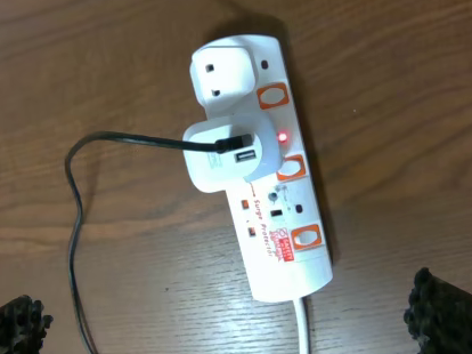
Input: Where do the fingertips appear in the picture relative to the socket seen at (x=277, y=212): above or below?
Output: below
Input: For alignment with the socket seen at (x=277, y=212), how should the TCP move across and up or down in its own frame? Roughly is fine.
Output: right by 5 cm, then down by 7 cm
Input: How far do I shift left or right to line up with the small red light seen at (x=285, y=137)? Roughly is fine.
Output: right by 5 cm
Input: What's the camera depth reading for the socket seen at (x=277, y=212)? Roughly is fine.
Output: 28 cm
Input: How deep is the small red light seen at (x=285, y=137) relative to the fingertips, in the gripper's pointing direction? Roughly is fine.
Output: 19 cm
